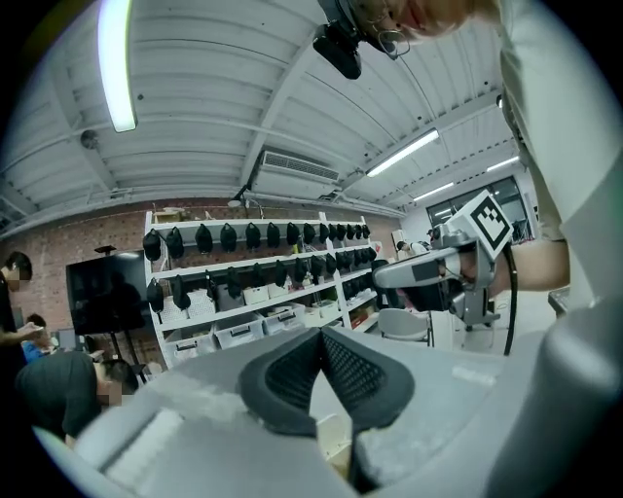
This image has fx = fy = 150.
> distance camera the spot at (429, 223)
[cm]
378.6
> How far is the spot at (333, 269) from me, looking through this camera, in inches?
69.8
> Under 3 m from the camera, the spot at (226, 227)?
yes
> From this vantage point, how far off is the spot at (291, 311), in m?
1.303
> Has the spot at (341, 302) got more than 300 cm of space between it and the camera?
no
